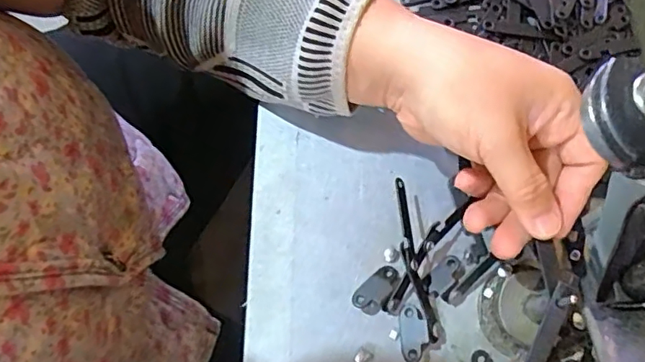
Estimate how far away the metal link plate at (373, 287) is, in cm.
30.4
